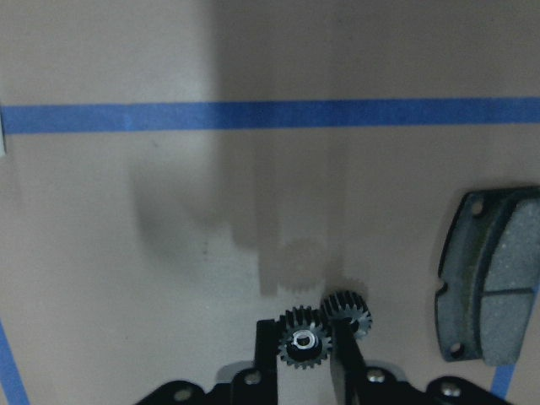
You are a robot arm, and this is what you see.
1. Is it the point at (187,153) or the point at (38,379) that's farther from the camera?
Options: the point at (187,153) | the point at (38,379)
the point at (38,379)
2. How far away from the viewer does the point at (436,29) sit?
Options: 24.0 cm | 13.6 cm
13.6 cm
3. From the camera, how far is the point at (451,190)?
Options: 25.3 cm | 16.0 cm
16.0 cm
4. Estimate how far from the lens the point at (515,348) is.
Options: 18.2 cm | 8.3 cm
18.2 cm
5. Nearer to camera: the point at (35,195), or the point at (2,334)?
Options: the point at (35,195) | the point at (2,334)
the point at (35,195)
